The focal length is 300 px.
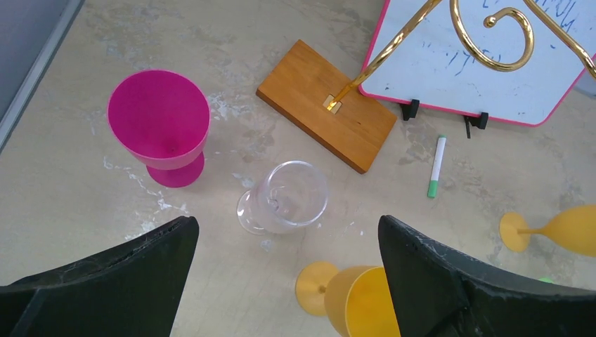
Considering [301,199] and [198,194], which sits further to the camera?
[198,194]

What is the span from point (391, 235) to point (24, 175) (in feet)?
1.43

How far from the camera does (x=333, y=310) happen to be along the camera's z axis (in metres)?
0.31

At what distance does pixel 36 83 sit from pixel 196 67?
19.9cm

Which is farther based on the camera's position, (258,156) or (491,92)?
(491,92)

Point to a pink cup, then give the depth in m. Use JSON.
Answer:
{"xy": [158, 123], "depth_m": 0.318}

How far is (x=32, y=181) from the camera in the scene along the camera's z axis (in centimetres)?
35.8

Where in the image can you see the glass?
(285, 196)

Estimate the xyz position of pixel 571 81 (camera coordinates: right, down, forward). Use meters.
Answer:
(0.495, -0.166, 0.549)

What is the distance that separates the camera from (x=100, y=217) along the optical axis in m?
0.37

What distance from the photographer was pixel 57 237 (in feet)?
1.16

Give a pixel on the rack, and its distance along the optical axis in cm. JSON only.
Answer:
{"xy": [327, 105], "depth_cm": 48.0}

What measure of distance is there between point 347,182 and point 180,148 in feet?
0.83

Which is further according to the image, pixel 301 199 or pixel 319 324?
pixel 319 324

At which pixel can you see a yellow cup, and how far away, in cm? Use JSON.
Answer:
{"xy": [358, 298], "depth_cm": 34.9}

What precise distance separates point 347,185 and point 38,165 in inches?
16.24

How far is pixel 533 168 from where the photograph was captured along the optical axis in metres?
0.62

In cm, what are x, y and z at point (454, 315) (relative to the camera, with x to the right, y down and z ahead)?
(3.9, 3.7, 7.6)

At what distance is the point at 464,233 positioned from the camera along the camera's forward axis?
53.6 cm

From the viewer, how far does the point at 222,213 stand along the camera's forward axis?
0.42m

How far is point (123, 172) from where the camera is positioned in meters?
0.39
